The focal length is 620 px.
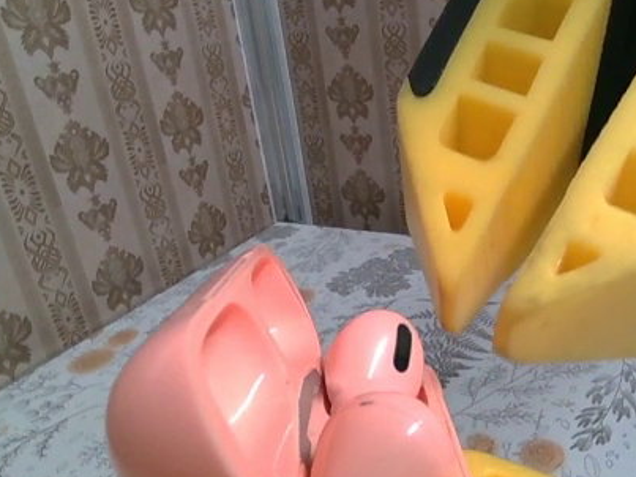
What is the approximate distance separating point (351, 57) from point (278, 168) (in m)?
0.189

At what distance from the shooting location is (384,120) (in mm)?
776

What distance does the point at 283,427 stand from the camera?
72 mm

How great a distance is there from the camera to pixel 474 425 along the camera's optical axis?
41.1 centimetres

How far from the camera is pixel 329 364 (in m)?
0.089

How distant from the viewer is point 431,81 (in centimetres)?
10.4

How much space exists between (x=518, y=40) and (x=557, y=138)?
0.059 feet

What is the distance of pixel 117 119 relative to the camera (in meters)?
0.675

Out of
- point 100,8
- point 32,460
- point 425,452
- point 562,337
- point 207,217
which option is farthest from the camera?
point 207,217

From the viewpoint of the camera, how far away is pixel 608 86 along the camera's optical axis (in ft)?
0.407

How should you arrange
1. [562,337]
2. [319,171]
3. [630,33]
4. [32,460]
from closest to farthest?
[562,337], [630,33], [32,460], [319,171]

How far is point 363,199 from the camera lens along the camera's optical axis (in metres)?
0.842

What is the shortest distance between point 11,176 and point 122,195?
12.1 cm

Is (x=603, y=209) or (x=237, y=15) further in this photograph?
(x=237, y=15)

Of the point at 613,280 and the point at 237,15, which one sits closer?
the point at 613,280

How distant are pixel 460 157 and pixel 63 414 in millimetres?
488

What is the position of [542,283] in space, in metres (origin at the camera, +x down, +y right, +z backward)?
(0.006, 0.032, -0.084)

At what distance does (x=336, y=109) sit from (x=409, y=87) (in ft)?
2.361

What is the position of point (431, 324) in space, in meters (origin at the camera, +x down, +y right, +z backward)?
(0.077, 0.102, -0.542)

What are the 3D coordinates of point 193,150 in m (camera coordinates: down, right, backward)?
(-0.106, -0.150, -0.764)

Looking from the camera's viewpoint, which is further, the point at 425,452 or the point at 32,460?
the point at 32,460

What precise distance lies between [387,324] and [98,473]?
402 mm

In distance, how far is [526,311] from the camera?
0.085 m
